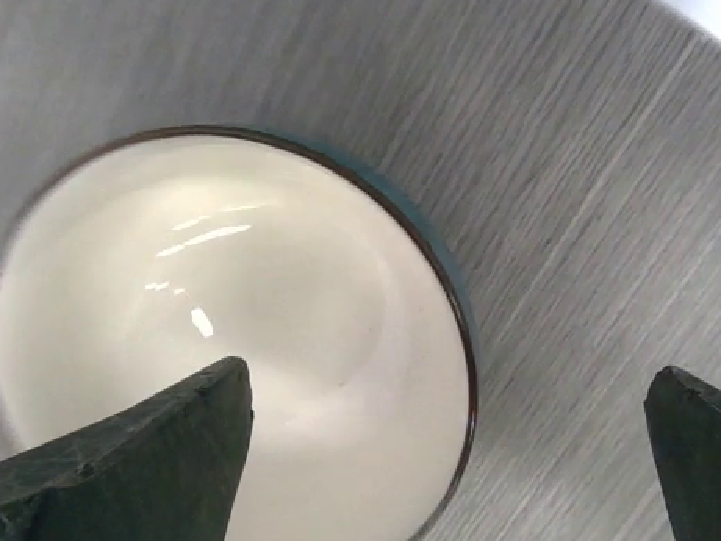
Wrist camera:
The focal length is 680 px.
Question: From where this photo was taken, how far away is the surface at (590, 352)?
Answer: ~7.9 inches

Question: From where this photo was taken, how far away is the surface at (604, 416)?
Answer: ~8.1 inches

Question: From where this photo was taken, how far away is the surface at (557, 124)?
Answer: ~7.5 inches

Question: From where this photo was taken, how far away is the surface at (312, 412)?
Answer: ~8.1 inches

